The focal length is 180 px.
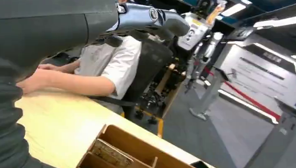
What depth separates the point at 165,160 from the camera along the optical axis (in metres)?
0.298

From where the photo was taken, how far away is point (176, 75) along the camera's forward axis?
215.4 cm

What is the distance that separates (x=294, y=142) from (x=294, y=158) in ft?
0.327

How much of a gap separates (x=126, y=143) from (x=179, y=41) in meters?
1.793

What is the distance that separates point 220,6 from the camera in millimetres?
1859

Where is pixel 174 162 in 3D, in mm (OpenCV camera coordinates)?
(44, 127, 296)

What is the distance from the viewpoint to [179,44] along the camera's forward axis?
1968mm

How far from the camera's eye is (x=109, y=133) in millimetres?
306

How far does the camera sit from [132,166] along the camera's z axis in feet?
0.907

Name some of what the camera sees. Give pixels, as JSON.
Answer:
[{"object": "patterned card", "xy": [110, 153]}]

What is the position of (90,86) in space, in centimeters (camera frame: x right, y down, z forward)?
(-20.5, 0.8, 63.6)

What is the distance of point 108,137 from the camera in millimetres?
307

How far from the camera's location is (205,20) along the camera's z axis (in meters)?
1.927
